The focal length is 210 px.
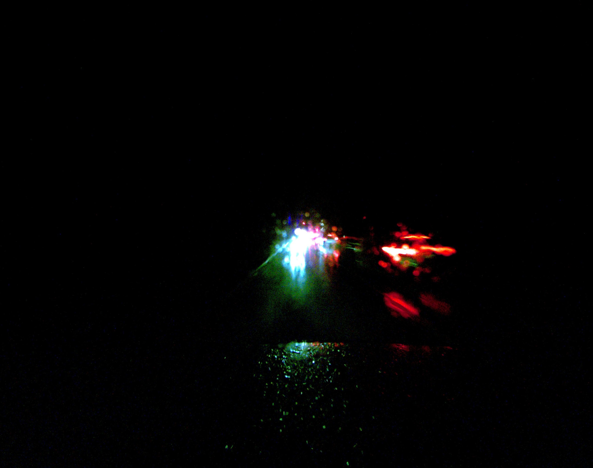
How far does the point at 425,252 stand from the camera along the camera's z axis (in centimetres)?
589

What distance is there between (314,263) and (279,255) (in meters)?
5.79

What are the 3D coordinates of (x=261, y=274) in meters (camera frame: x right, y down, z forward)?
(-1.55, 1.61, 8.85)

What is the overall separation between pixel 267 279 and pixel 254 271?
164cm

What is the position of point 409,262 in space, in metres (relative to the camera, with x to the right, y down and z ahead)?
(3.14, 0.73, 5.86)

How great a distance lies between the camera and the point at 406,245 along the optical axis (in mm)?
6042

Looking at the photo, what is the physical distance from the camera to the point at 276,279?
7.86m

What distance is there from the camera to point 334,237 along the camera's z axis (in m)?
22.6

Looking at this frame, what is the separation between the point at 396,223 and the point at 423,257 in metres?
53.4

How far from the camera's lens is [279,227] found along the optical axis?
5582 cm

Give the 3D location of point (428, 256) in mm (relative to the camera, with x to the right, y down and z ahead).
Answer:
(3548, 557, 5665)

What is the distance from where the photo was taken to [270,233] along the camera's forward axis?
38137 mm

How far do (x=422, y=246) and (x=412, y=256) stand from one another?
1.38 ft

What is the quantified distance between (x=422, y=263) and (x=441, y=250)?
608 millimetres

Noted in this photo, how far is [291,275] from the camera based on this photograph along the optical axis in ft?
26.1

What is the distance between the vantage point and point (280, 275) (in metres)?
8.40

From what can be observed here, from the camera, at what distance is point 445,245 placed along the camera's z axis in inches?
227
